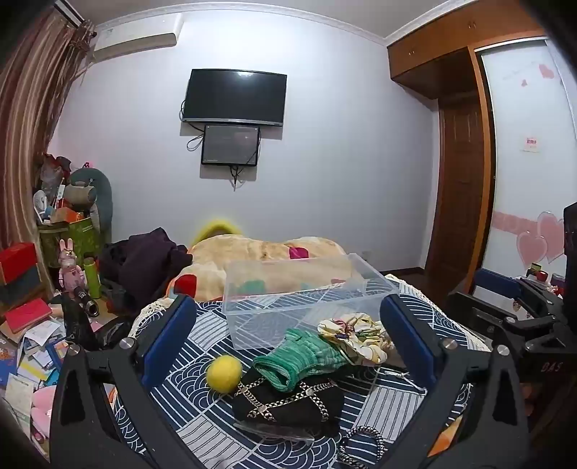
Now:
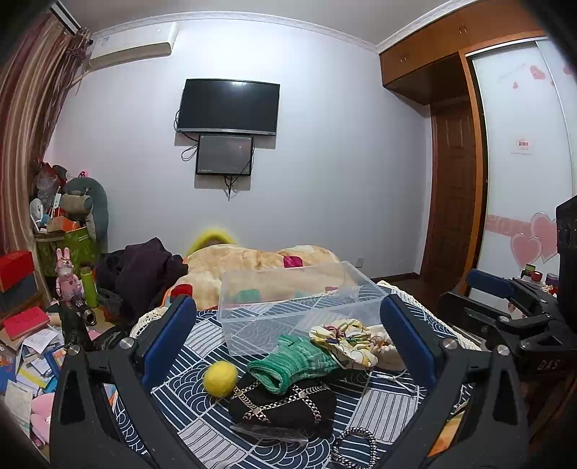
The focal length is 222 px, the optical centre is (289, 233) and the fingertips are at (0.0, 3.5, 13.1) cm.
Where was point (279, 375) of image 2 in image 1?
[286, 371]
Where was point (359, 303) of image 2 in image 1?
[367, 297]
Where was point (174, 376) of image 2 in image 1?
[176, 370]
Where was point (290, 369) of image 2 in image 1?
[297, 366]
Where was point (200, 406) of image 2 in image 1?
[202, 402]
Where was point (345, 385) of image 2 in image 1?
[353, 381]
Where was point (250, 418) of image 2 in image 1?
[255, 417]
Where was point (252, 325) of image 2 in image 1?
[257, 318]
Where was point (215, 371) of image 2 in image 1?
[219, 366]
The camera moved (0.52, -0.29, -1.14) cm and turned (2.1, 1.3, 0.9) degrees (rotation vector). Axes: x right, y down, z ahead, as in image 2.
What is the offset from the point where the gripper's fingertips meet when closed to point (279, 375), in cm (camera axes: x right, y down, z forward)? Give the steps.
Match in image 1: (286, 371)
Lens distortion: too large to triangulate
Depth ≈ 18.2 cm
Right of the camera ≈ -0.9 cm
Down from the camera ≈ 13.6 cm
Offset = (right, down, depth) − fingertips = (-0.9, 13.6, 18.2) − (0.0, 3.5, 13.1) = (-0.9, 10.1, 5.1) cm
Between the fingers? no
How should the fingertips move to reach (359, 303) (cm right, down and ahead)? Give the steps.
Match in image 1: (367, 297)
Lens distortion: small
Without the rotation = (367, 297) rotated by (-2.1, -1.3, -0.9) degrees = (363, 304)
Parallax in x = 363 − 359 = 4 px, too small to triangulate
Depth ≈ 30.5 cm
Right of the camera ≈ 10.4 cm
Down from the camera ≈ 10.3 cm
Offset = (right, down, depth) − fingertips = (10.4, 10.3, 30.5) − (0.0, 3.5, 13.1) = (10.4, 6.8, 17.4) cm
Between the fingers? no
